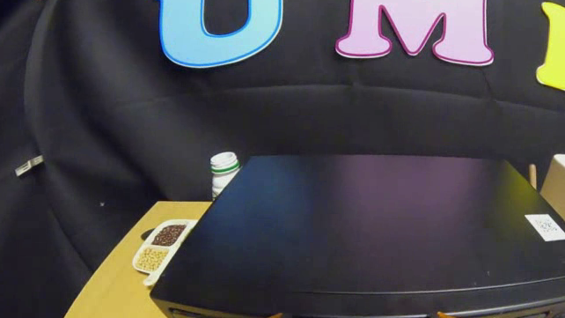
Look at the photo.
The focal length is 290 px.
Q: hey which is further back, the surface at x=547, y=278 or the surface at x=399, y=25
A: The surface at x=399, y=25.
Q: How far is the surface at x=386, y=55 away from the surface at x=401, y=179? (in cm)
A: ~43.2 cm.
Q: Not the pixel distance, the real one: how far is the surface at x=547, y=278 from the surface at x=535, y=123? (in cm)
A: ~68.5 cm.
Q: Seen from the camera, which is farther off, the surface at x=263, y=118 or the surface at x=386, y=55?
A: The surface at x=263, y=118.
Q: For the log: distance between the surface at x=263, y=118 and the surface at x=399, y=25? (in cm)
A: ~37.8 cm.
